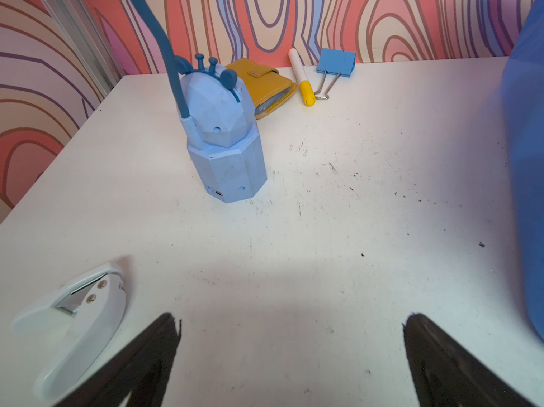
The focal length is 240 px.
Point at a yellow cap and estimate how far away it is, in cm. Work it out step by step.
Location: (306, 90)
Edge pixels: (303, 80), (311, 105)
Apparent size = sqrt((311 - 303)^2 + (105 - 80)^2) = 26 px
Real size ≈ 3.5 cm
Distance = focal length * real size / apparent size = 240 * 3.5 / 26 = 32.3 cm
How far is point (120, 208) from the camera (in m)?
0.224
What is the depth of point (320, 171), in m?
0.238
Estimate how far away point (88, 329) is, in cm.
14.1
